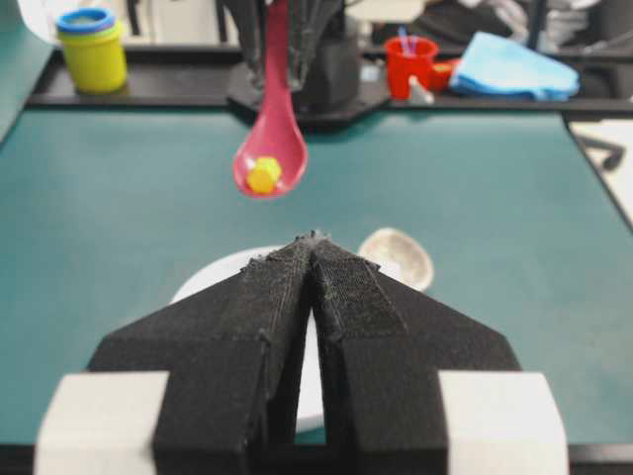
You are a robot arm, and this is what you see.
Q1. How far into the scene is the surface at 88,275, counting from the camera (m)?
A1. 0.516

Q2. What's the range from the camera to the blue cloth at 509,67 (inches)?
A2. 33.4

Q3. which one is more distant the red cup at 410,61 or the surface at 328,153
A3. red cup at 410,61

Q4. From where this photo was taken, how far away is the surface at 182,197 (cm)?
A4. 60.6

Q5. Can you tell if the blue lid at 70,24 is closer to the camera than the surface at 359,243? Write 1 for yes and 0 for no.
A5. 0

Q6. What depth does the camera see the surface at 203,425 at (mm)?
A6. 54

